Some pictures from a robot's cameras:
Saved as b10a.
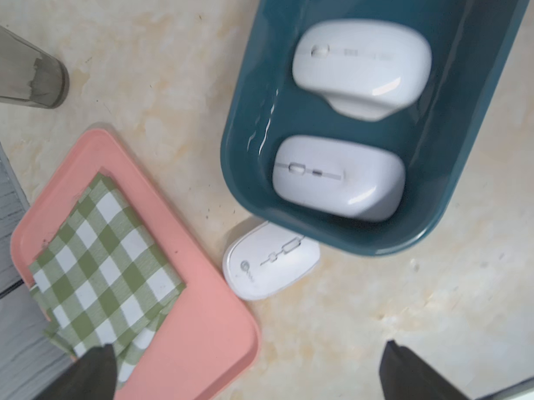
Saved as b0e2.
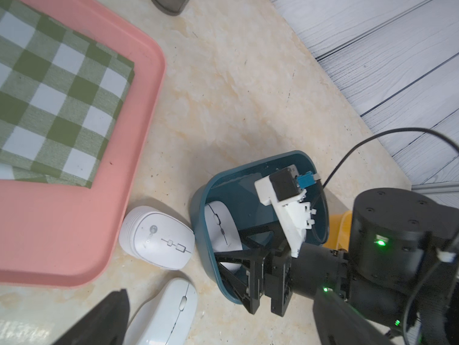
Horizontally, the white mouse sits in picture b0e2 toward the left.
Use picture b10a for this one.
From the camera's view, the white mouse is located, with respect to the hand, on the right.
